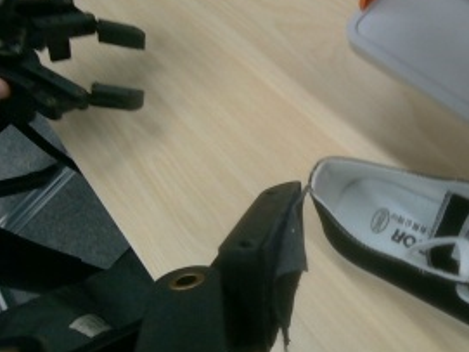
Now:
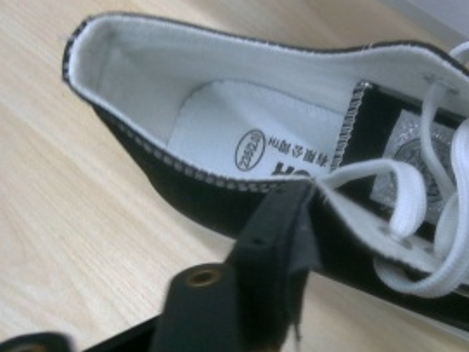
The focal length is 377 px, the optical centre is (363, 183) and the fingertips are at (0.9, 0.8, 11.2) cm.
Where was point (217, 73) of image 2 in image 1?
[365, 176]
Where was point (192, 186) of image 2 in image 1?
[348, 243]
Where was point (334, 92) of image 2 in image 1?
[434, 191]
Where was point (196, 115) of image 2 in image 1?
[350, 197]
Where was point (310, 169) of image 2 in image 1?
[415, 234]
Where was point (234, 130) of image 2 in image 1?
[371, 208]
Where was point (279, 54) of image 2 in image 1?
[405, 176]
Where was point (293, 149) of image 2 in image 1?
[406, 222]
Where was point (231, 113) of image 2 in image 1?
[369, 197]
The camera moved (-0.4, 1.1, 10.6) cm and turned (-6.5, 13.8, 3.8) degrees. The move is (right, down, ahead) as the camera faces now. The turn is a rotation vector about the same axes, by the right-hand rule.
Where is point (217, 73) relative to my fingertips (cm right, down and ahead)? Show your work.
Match in image 1: (365, 176)
Lens distortion: small
With the camera's turn undone = (365, 176) rotated by (6.5, -13.8, -3.8) degrees = (270, 135)
Disparity in y = 135 − 73 = 62 px
Pixels from centre = 135 − 183 = -48 px
Depth = (focal length × move down − pixels from centre × move ahead) / disparity = (377 × 1.1 − (-48) × 10.6) / 62 = (414.7 − (-508.8)) / 62 = 923.5 / 62 = 14.9 cm
Right of the camera = (x − centre x) × depth / focal length = (217 − 363) × 14.9 / 377 = -5.8 cm
Down from the camera = (y − centre y) × depth / focal length = (73 − 183) × 14.9 / 377 = -4.3 cm
From the fingertips = (right, down, depth) − fingertips = (-5.8, -4.3, 14.9) − (0.9, 0.8, 11.2) = (-6.7, -5.1, 3.7) cm
Between the fingers? no
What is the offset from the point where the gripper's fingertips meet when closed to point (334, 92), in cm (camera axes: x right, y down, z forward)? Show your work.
Match in image 1: (434, 191)
Lens distortion: small
With the camera's turn undone = (434, 191) rotated by (6.5, -13.8, -3.8) degrees = (341, 146)
Disparity in y = 146 − 92 = 54 px
Pixels from centre = 146 − 183 = -37 px
Depth = (focal length × move down − pixels from centre × move ahead) / disparity = (377 × 1.1 − (-37) × 10.6) / 54 = (414.7 − (-392.2)) / 54 = 806.9 / 54 = 14.9 cm
Right of the camera = (x − centre x) × depth / focal length = (334 − 363) × 14.9 / 377 = -1.1 cm
Down from the camera = (y − centre y) × depth / focal length = (92 − 183) × 14.9 / 377 = -3.6 cm
From the fingertips = (right, down, depth) − fingertips = (-1.1, -3.6, 14.9) − (0.9, 0.8, 11.2) = (-2.0, -4.4, 3.7) cm
Between the fingers? no
